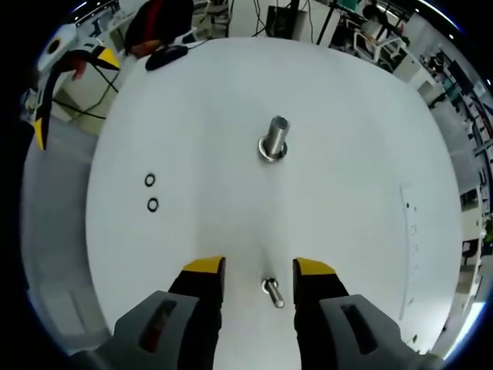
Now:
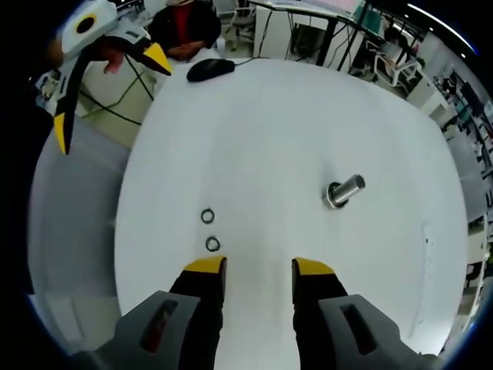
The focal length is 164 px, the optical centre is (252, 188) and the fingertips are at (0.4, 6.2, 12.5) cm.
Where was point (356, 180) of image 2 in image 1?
[276, 121]
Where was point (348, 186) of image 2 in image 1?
[272, 130]
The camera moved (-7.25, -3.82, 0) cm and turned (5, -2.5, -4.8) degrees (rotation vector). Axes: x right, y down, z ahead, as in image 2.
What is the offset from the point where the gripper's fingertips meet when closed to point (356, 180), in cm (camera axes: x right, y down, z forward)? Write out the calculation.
Same point in image 1: (276, 121)
Lens distortion: too large to triangulate
Estimated depth ≈ 14.6 cm
Right of the camera ≈ 10.8 cm
Down from the camera ≈ -0.8 cm
From the fingertips = (right, down, depth) − fingertips = (10.8, -0.8, 14.6) − (0.4, 6.2, 12.5) = (10.4, -7.0, 2.1) cm
Is that point where the fingertips would close? no
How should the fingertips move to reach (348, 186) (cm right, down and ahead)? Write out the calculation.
Same point in image 1: (272, 130)
Lens distortion: too large to triangulate
Estimated depth ≈ 15.6 cm
Right of the camera ≈ 10.4 cm
Down from the camera ≈ -0.3 cm
From the fingertips = (right, down, depth) − fingertips = (10.4, -0.3, 15.6) − (0.4, 6.2, 12.5) = (10.0, -6.5, 3.1) cm
Is that point where the fingertips would close? no
